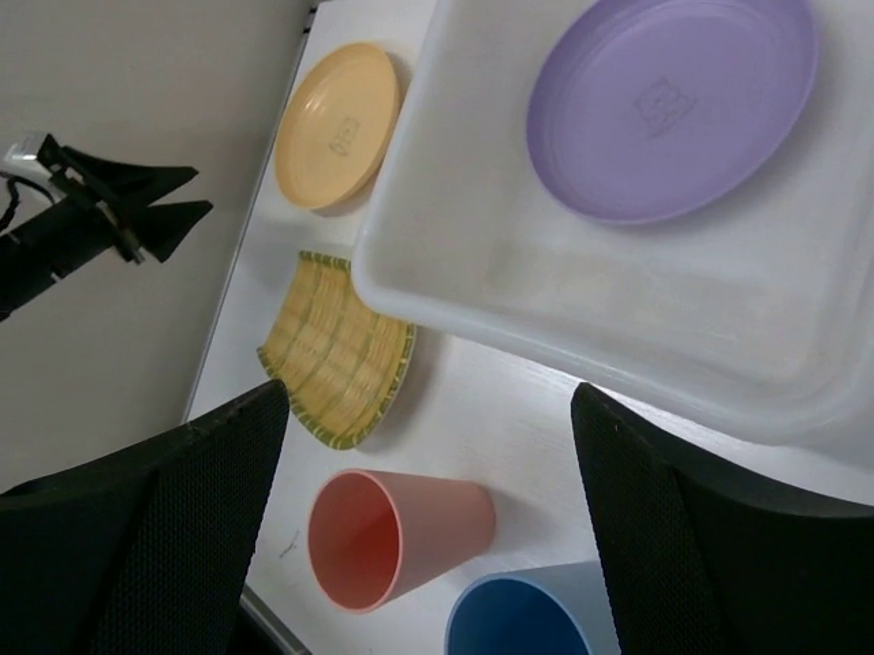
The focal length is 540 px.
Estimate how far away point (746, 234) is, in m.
0.348
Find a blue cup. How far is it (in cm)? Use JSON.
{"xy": [511, 624], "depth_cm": 32.1}
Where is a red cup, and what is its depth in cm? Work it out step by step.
Location: (387, 531)
Edges: (312, 564), (471, 482)
Apparent size = √((471 - 312)² + (564 - 482)²) = 179 px
Real size ≈ 13.1 cm
Depth = focal length · real size / apparent size = 540 · 13.1 / 179 = 39.5 cm
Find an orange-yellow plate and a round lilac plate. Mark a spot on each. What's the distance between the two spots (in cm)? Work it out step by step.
Orange-yellow plate: at (342, 115), depth ≈ 63.2 cm
Round lilac plate: at (665, 98), depth ≈ 39.8 cm
Gap in the image plane ≈ 29.9 cm
Depth gap = 63.2 - 39.8 = 23.4 cm
Straight-line distance = √(gap in the image plane² + depth gap²) = √(29.9² + 23.4²) = 38.0 cm
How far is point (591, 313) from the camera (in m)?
0.402
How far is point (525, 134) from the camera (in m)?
0.442
